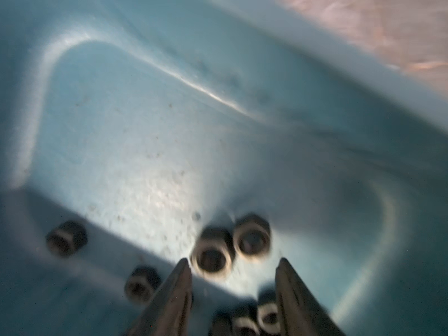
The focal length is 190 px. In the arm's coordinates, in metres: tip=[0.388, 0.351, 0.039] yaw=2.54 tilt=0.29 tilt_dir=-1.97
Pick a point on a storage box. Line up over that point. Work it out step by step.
Storage box: at (135, 131)
Where the gripper would land: (232, 257)
Error right in the picture ≈ -0.053 m
Error up in the picture ≈ 0.065 m
Picture right, in the arm's axes = (cos(yaw), sin(yaw)) = (cos(2.54), sin(2.54)) = (-0.824, 0.566)
Picture up, in the arm's axes = (-sin(yaw), cos(yaw)) = (-0.566, -0.824)
Move = error right · picture right + error up · picture up = -0.053 · (-0.824, 0.566) + 0.065 · (-0.566, -0.824) = (0.007, -0.084) m
Goal = tip + move = (0.388, 0.351) + (0.007, -0.084) = (0.395, 0.267) m
Distance to move = √(0.007² + (-0.084)²) = 0.084 m
Lined up before the move (within 0.02 m)? 0.084 ≥ 0.02, so no
